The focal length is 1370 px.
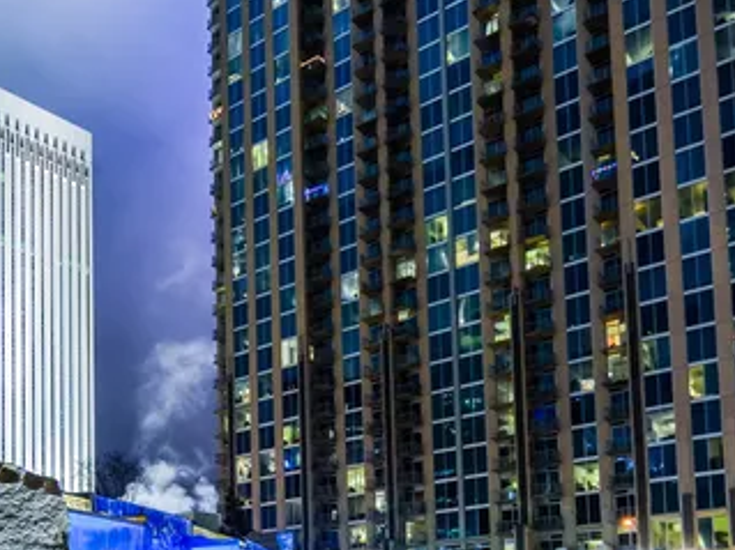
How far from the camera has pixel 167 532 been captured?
1029 inches

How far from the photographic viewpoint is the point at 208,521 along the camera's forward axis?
40979 millimetres

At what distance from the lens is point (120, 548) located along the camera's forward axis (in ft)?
77.9

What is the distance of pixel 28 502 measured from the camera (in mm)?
16541

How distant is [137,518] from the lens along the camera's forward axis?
24.5 m

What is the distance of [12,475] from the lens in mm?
16499

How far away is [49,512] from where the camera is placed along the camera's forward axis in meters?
16.7

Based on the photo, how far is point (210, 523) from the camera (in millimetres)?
40948

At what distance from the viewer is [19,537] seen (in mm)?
16183
